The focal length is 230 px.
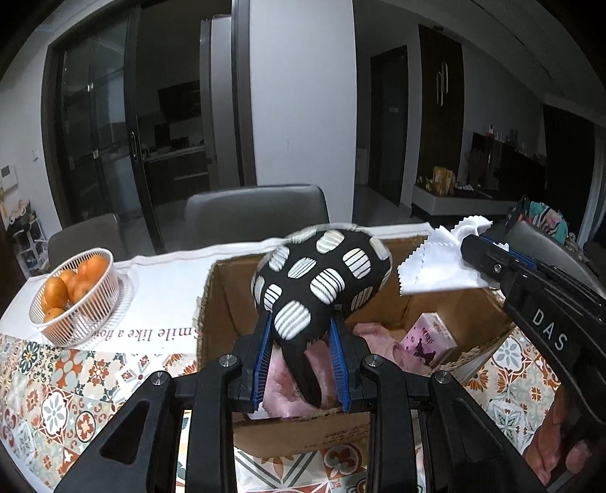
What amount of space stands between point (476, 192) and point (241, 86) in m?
2.586

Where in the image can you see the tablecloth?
(57,398)

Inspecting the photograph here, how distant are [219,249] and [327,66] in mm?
1148

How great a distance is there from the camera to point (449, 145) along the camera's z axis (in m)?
2.010

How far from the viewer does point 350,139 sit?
1.196m

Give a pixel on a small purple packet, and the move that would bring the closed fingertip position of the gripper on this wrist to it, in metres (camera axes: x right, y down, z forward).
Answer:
[435,337], offset (0.136, 0.045, 0.066)

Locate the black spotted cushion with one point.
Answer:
(322, 280)

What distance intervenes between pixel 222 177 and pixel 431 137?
212.3 cm

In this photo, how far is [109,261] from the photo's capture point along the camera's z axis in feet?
1.176

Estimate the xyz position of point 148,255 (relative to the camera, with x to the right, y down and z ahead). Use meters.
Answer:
(-1.101, -0.016, 1.433)

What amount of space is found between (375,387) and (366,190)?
3447mm

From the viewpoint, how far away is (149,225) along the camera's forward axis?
4.361 ft

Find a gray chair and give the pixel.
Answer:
(257, 212)

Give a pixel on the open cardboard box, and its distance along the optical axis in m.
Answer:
(470, 303), 0.173 m

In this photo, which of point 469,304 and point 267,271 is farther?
point 469,304

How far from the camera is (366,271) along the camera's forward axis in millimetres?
113

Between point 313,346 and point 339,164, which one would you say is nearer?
point 313,346

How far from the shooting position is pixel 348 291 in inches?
4.34

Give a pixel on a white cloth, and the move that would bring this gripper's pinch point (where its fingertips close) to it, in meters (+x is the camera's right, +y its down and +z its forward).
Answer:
(439, 265), offset (0.090, -0.030, 0.001)

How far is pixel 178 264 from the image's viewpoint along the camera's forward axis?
46.4 centimetres

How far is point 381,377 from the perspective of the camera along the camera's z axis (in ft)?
0.226

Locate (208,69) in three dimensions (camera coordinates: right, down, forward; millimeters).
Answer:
(-557, -1149, 992)
